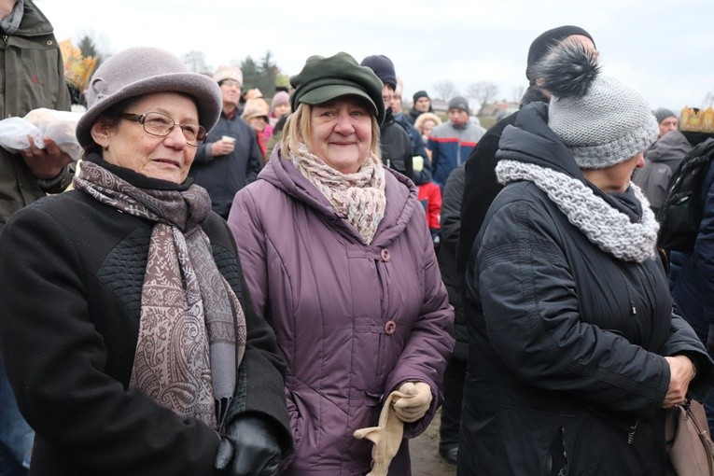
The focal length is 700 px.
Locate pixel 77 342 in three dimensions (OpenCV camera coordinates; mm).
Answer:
(-644, 239, 1602)

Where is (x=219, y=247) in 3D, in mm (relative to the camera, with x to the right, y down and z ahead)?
(-418, 30, 2125)

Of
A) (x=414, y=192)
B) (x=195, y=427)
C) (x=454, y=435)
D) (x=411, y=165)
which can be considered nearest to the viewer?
(x=195, y=427)

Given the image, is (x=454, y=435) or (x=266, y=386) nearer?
(x=266, y=386)

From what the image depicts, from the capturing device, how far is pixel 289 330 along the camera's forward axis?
7.92ft

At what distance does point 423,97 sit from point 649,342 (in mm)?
10064

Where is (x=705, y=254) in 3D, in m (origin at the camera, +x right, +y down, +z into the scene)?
(1.72, 0.08, 3.44)

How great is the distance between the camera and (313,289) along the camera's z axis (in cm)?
240

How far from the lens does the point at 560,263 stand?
226cm

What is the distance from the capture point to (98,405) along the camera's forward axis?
160 cm

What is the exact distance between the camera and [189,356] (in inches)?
69.9

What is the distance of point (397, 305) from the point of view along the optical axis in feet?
8.16

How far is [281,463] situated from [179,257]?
81 centimetres

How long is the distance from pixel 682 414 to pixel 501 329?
802 mm

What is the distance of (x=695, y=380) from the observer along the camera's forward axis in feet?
8.27

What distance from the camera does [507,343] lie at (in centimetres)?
228

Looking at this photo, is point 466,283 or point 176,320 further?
point 466,283

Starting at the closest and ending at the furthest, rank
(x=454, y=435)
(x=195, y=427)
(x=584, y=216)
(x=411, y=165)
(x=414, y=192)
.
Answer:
(x=195, y=427), (x=584, y=216), (x=414, y=192), (x=454, y=435), (x=411, y=165)

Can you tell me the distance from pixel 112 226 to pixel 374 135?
1354mm

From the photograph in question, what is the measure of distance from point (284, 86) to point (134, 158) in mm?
9103

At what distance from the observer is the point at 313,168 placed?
2600 mm

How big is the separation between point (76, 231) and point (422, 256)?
1.37m

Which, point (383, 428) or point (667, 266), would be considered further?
point (667, 266)
